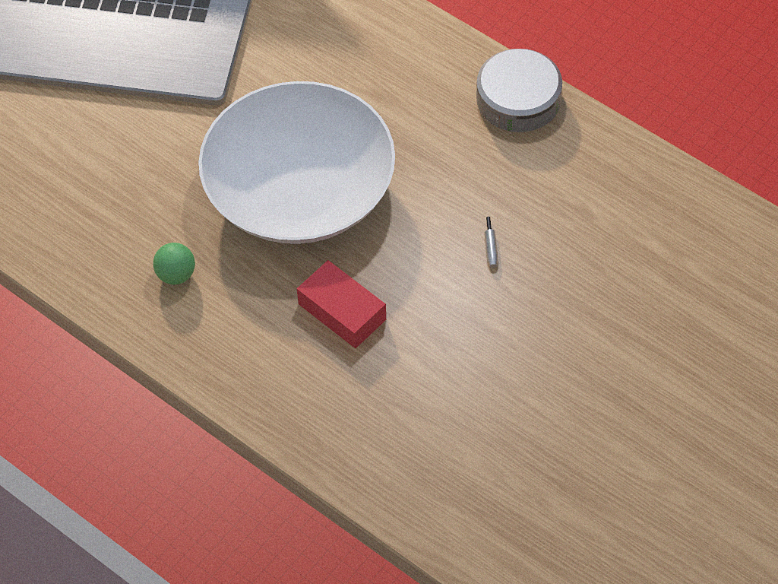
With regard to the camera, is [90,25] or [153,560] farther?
[153,560]

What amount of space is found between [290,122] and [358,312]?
0.239 metres

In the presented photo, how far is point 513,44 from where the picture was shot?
10.481 ft

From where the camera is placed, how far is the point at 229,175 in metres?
2.019

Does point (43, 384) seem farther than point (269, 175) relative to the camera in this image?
Yes

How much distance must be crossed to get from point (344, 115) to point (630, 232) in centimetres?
30.4

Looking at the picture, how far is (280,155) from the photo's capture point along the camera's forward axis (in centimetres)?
204.6

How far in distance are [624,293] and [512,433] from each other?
185 mm

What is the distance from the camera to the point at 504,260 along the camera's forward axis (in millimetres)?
1978

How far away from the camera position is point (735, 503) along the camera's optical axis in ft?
6.011

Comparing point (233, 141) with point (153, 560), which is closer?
point (233, 141)

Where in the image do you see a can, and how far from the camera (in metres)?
(519, 90), 2.044 metres

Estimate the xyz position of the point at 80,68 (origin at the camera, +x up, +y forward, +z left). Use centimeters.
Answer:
(22.8, 210.3, 31.4)

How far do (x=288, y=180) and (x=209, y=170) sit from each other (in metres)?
0.082

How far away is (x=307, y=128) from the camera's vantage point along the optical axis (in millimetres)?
2051

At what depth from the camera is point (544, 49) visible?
10.458 ft

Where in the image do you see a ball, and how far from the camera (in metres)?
[174,263], 1.941 metres

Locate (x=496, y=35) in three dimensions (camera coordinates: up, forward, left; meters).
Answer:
(0.398, 3.205, -0.167)

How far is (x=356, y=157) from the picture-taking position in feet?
6.667
